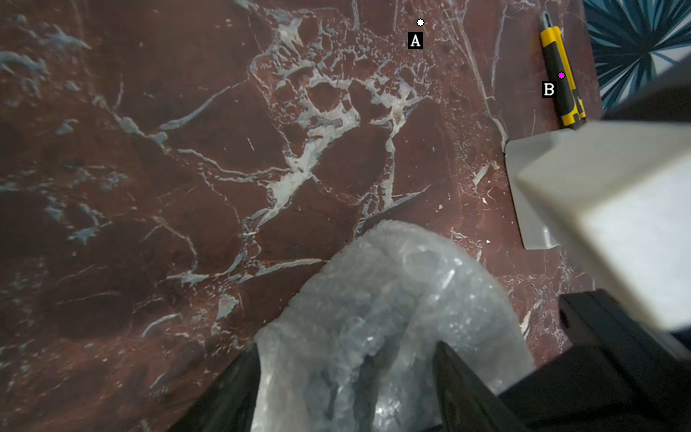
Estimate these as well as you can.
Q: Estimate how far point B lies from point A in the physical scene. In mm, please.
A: 238 mm
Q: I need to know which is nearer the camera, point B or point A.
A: Point A
